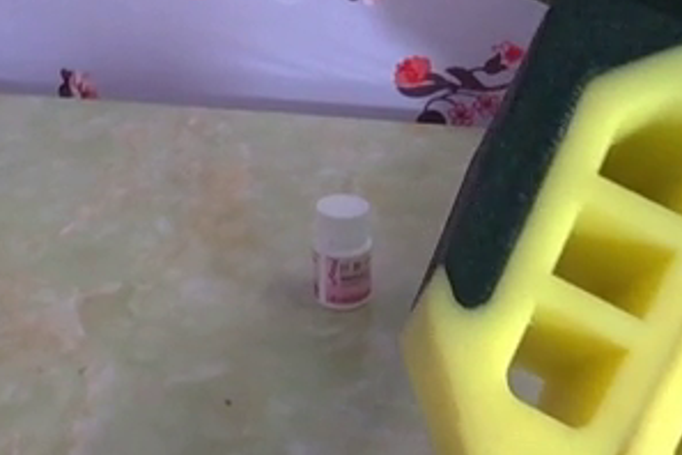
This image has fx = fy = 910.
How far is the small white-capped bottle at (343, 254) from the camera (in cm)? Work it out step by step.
Actual size ≈ 5.7 cm
Endpoints: (343, 194), (343, 309)
Size in pixels = 309 - 194 = 115 px
Distance from the camera = focal length × actual size / size in pixels = 910 × 5.7 / 115 = 45.1 cm
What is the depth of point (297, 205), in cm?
55.2
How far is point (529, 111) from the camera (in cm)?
9.0
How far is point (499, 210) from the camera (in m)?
0.09
